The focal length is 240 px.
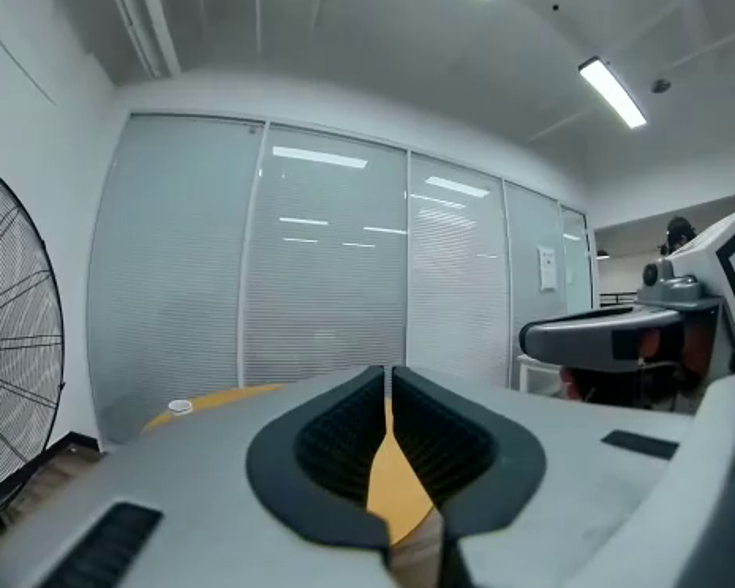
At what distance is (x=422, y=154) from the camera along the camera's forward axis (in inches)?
70.80

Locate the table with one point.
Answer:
(225, 400)

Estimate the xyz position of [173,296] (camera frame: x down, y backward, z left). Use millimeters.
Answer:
(57, -1306, 1218)

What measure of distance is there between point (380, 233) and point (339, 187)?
1.490ft

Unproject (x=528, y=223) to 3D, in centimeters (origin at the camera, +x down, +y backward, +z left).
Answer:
(-73.7, -222.8, -179.8)

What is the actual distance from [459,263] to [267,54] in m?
2.503

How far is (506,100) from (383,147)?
2.059 m

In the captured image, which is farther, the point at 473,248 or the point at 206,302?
the point at 473,248

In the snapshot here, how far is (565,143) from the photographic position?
2.571 metres

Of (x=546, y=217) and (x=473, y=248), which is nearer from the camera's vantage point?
(x=473, y=248)

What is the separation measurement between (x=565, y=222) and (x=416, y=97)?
2.564m

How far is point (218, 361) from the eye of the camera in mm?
1405

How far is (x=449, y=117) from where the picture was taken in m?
1.918

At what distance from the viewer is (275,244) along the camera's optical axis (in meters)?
1.496

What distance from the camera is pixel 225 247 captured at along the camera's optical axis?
1401 millimetres

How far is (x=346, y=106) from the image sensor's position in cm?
160.2

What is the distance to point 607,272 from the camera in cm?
300.4

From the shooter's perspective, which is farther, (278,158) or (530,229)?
(530,229)
